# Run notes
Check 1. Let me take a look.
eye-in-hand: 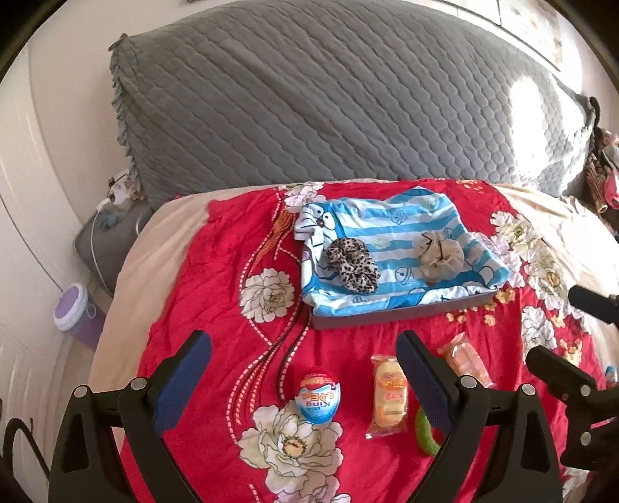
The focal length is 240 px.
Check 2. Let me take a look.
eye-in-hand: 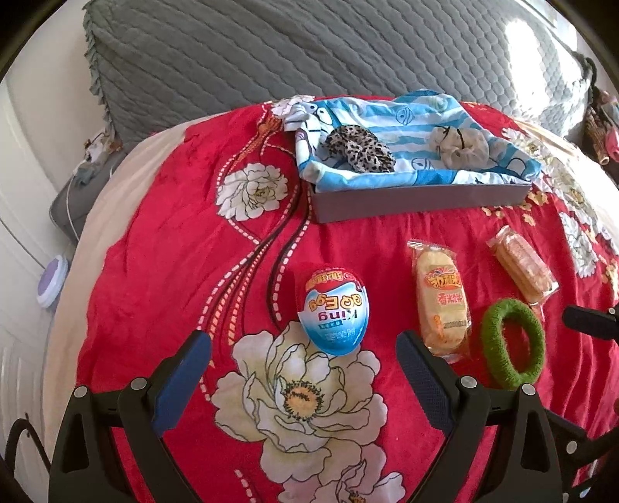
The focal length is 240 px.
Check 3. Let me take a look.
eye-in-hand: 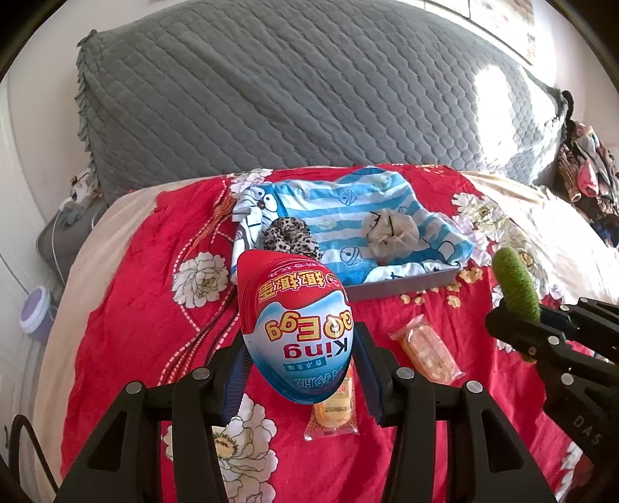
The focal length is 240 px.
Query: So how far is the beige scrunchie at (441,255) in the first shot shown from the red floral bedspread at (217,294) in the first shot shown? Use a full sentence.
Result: The distance from the beige scrunchie at (441,255) in the first shot shown to the red floral bedspread at (217,294) in the first shot shown is 38 centimeters.
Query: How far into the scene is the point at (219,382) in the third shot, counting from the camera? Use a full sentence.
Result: The point at (219,382) in the third shot has a depth from the camera of 7 centimeters.
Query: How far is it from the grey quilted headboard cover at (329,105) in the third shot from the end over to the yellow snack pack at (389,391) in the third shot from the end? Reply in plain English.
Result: Straight-line distance, the grey quilted headboard cover at (329,105) in the third shot from the end to the yellow snack pack at (389,391) in the third shot from the end: 66 centimeters.
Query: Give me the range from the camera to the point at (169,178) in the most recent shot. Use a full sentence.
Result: Seen from the camera, the point at (169,178) in the most recent shot lies at a depth of 58 centimeters.
